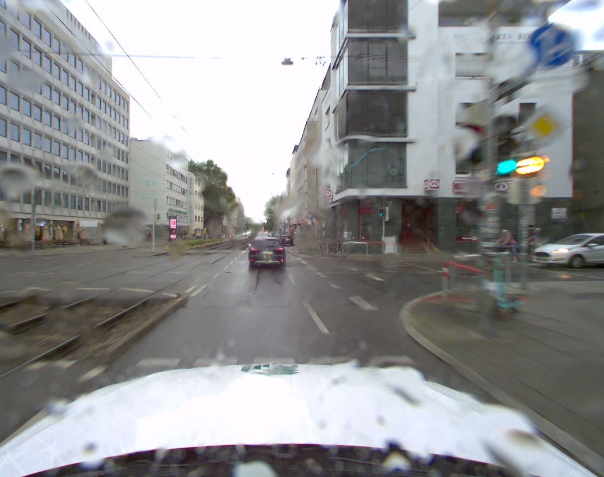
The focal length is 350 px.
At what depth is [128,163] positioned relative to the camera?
212 feet

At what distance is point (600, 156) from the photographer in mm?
26254

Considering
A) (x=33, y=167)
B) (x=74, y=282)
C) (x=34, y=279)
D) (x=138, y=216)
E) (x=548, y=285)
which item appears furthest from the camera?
(x=138, y=216)

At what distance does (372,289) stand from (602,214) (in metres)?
25.0

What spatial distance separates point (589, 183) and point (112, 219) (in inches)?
2435

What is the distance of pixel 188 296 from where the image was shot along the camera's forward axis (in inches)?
325

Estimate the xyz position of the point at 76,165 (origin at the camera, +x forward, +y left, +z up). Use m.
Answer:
(46.21, 32.33, 10.32)

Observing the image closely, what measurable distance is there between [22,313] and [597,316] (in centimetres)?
1103

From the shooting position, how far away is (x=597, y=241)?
53.3 ft

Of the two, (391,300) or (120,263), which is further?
(120,263)

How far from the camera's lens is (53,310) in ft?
24.7

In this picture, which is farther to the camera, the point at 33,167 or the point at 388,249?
the point at 33,167

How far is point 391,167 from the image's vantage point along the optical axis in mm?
23150

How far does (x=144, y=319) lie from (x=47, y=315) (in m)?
2.19

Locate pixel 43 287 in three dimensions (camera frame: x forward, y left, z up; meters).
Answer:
(9.71, 7.82, -1.48)

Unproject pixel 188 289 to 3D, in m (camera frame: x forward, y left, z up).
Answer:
(9.92, 3.38, -1.47)

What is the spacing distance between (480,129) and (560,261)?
13.6 m

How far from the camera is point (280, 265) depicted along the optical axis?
51.3ft

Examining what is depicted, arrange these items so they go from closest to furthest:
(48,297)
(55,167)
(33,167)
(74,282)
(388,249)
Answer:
(48,297), (74,282), (388,249), (33,167), (55,167)

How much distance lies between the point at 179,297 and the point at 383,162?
1793 centimetres

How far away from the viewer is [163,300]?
8320 millimetres

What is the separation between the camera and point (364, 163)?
2291 cm

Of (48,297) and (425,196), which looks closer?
(48,297)
